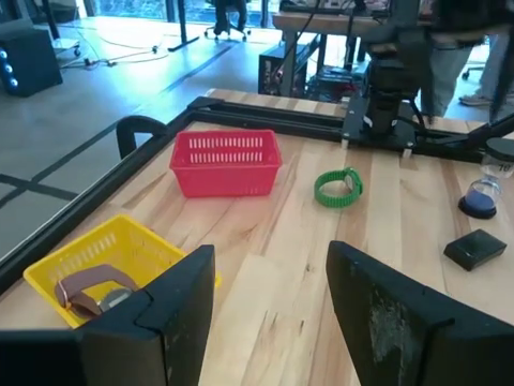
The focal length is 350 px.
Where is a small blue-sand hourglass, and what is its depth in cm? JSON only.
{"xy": [505, 151], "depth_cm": 42.4}
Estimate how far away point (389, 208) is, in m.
0.486
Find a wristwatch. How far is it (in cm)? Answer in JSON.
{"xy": [332, 202], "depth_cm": 48.2}
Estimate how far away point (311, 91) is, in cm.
278.3
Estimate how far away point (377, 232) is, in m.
0.446
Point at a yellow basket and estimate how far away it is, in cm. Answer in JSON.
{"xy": [120, 245], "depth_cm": 38.9}
